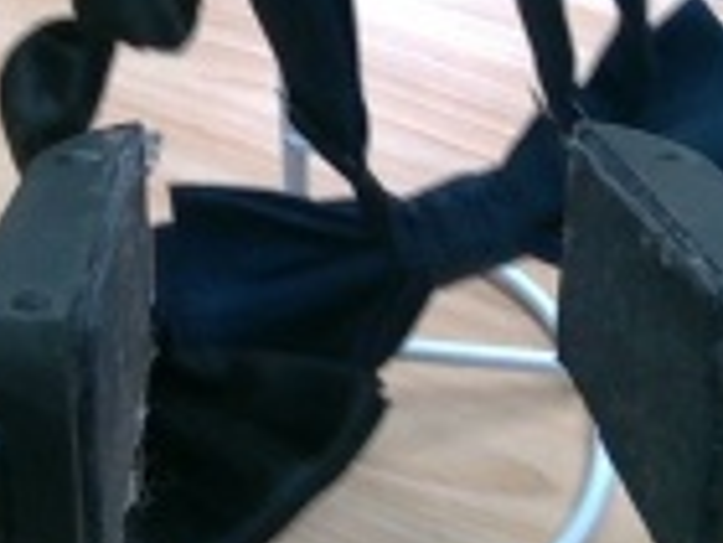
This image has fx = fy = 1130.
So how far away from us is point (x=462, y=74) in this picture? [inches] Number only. 16.0
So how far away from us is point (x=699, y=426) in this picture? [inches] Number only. 3.2
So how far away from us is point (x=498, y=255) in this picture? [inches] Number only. 7.2
